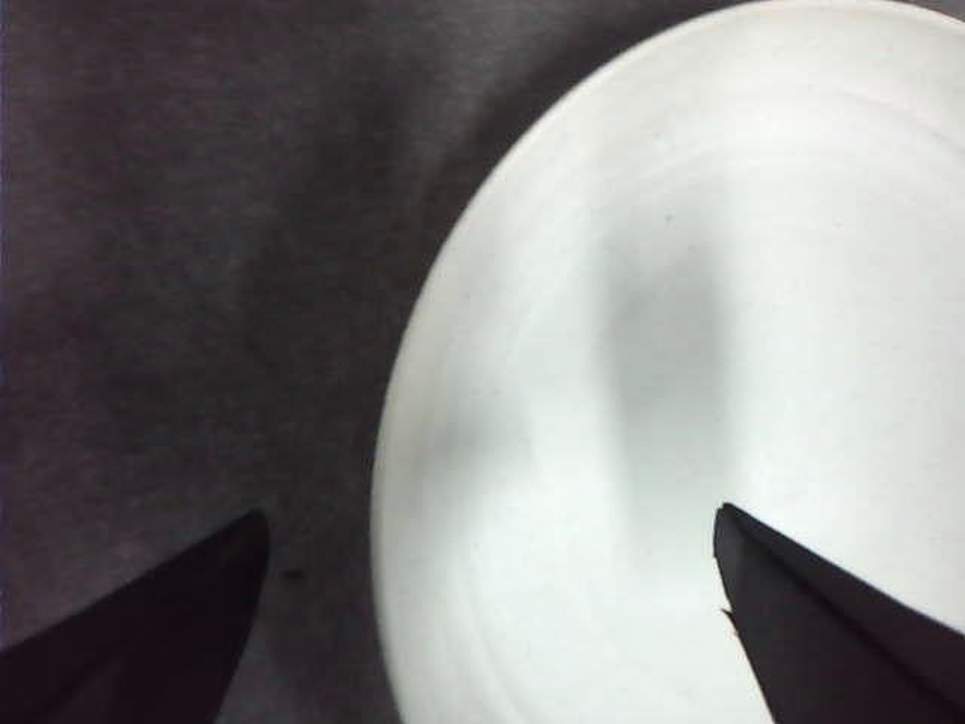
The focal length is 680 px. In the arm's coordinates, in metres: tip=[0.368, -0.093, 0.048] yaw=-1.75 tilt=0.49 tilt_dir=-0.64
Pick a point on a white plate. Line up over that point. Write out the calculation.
White plate: at (709, 377)
Where the gripper would land: (486, 518)
Gap right in the image ≈ 0.054 m
Gap up in the image ≈ 0.028 m
Image right, in the arm's axes = (cos(yaw), sin(yaw)) = (cos(-1.75), sin(-1.75)) = (-0.178, -0.984)
Image up, in the arm's axes = (-sin(yaw), cos(yaw)) = (0.984, -0.178)
Move = gap right · image right + gap up · image up = 0.054 · (-0.178, -0.984) + 0.028 · (0.984, -0.178) = (0.018, -0.058) m
Goal = tip + move = (0.368, -0.093) + (0.018, -0.058) = (0.386, -0.151) m
Length of the move = √(0.018² + (-0.058)²) = 0.061 m
Lined up before moving (within 0.02 m)? 0.061 ≥ 0.02, so no
